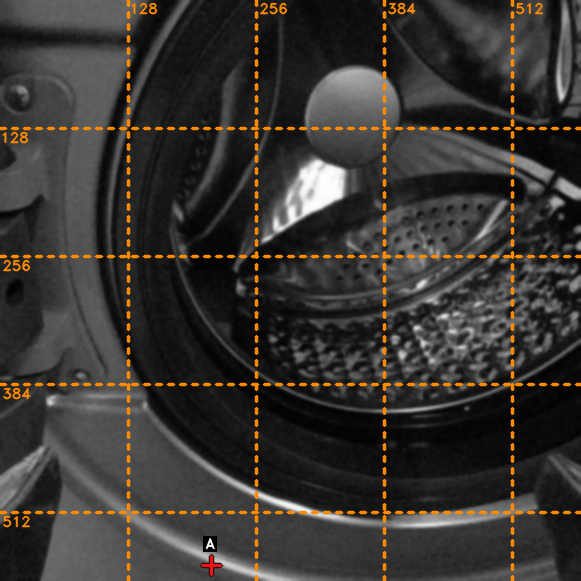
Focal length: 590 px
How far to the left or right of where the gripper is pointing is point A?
left 2.9cm
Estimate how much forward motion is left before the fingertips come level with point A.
20.8cm
